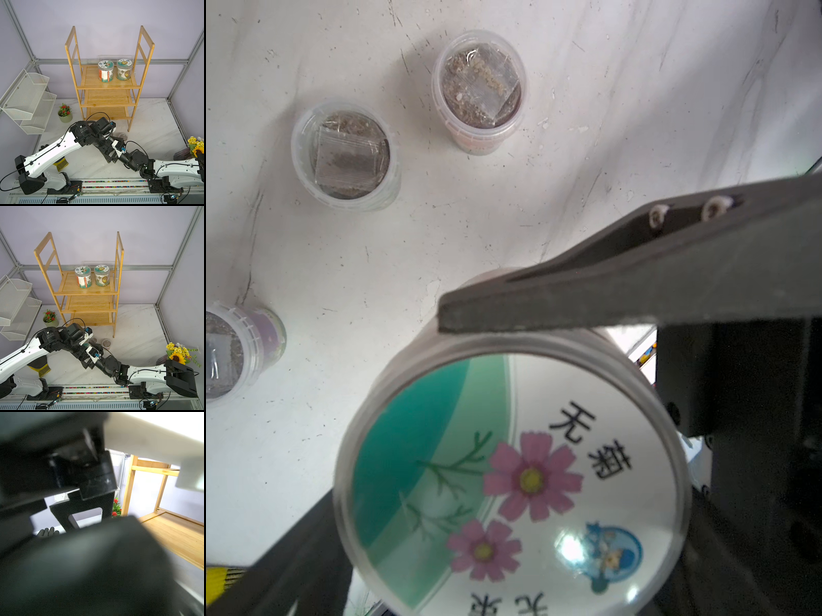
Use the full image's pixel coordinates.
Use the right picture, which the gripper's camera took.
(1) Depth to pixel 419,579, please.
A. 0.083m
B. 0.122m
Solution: A.
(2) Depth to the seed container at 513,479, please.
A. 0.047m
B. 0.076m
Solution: B.
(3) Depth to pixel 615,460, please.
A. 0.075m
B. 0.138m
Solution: A.
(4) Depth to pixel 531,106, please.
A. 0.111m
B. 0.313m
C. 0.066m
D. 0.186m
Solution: B.
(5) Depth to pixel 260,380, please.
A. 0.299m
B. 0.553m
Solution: A.
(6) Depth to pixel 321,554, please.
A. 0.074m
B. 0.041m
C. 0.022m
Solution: A.
